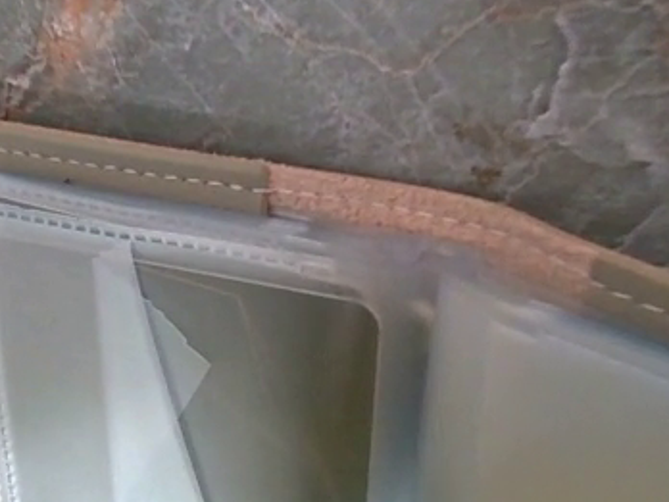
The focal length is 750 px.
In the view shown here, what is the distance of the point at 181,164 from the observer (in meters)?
0.10

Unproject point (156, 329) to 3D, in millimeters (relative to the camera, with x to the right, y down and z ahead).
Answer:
(-26, 12, 110)

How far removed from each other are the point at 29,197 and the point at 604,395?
8.6 centimetres

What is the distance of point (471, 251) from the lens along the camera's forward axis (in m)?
0.09

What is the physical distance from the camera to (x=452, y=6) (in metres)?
0.08

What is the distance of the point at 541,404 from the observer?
0.272 ft

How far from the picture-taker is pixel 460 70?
84 millimetres

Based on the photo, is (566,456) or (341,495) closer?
(566,456)

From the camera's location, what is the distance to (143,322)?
0.364 ft

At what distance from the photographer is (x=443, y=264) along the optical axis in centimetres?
9.2

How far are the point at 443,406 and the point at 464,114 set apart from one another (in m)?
0.04

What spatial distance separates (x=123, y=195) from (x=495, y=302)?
2.21 inches

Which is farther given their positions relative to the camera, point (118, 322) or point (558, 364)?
point (118, 322)

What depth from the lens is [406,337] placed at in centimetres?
9.5

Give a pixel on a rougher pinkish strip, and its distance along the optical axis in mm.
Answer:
[396, 208], 91 mm

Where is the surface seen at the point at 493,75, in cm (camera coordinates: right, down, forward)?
(1.7, -1.9, 8.2)

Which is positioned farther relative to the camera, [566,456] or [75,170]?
[75,170]

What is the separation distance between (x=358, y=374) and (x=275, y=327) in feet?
0.04
